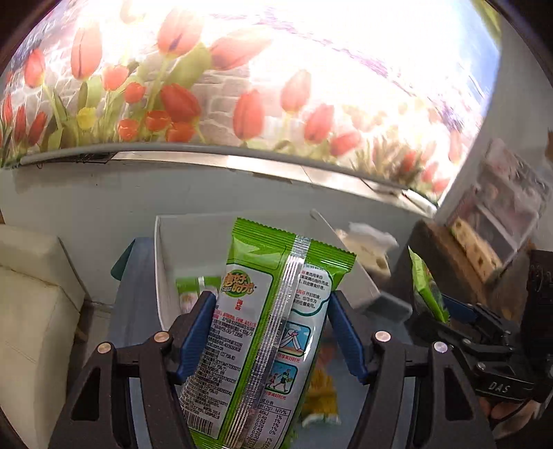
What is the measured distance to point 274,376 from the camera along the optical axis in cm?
9.7

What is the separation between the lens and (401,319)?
37.2 cm

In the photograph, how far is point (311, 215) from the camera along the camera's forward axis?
41.0 centimetres

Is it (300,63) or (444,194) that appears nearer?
(300,63)

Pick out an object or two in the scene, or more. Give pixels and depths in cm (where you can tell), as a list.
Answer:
- green seaweed snack packet (266, 321): 10.9 cm
- open white box (164, 263)
- cream sofa (35, 304)

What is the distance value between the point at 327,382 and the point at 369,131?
19.91 inches

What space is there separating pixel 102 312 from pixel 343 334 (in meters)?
1.080

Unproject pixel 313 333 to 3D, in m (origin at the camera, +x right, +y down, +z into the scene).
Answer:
(0.022, 0.051, 0.105)

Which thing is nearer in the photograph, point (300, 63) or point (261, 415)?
point (261, 415)

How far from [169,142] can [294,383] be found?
40.5 cm

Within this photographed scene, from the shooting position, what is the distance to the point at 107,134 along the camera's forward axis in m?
0.275

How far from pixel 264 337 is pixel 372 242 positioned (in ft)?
1.173

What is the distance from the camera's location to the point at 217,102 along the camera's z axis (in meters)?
0.309

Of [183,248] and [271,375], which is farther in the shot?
[183,248]

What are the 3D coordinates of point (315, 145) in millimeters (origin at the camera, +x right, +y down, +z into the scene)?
(91, -197, 416)

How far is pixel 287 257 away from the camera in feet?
0.407

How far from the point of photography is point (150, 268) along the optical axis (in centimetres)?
34.8

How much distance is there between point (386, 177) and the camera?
525mm
